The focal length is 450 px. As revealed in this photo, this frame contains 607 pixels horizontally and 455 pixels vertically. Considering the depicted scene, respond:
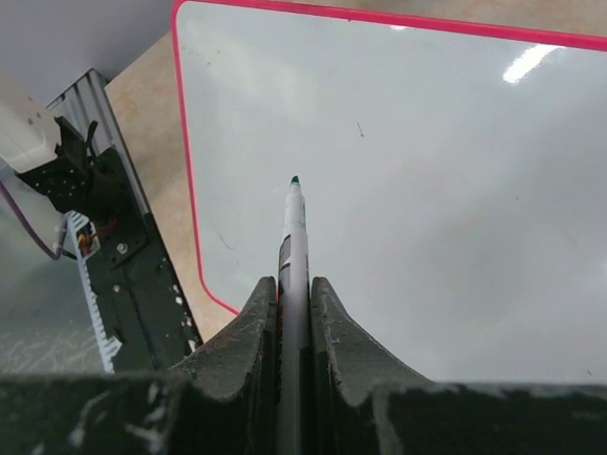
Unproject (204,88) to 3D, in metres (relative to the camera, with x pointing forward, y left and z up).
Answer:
(0.368, 0.080, 0.113)

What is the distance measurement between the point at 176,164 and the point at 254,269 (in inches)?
11.15

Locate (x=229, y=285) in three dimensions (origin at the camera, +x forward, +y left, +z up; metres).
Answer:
(0.461, 0.075, -0.059)

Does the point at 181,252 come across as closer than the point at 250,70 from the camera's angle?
No

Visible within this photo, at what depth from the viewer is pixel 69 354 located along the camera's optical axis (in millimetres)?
581

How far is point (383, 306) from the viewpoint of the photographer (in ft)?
1.052

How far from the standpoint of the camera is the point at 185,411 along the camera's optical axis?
32 mm

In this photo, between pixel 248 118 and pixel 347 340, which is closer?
pixel 347 340

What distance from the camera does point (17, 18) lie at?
2.279 feet

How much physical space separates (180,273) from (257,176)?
0.249 metres

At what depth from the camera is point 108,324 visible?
572 millimetres

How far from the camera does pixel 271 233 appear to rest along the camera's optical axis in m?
0.379

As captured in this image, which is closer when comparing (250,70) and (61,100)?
(250,70)

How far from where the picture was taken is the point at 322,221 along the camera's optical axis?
33.1 cm

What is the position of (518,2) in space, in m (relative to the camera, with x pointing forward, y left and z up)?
(0.499, -0.241, 0.252)

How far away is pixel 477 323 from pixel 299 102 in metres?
0.183

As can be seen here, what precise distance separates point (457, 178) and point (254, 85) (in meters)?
0.164

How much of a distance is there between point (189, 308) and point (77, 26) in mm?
530

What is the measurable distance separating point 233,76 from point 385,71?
0.436 ft

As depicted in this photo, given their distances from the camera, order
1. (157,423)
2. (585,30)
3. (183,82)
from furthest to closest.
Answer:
1. (585,30)
2. (183,82)
3. (157,423)

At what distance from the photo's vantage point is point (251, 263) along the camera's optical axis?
41.8 centimetres

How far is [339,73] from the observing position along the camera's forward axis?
10.87 inches

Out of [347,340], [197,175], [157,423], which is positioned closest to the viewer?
[157,423]
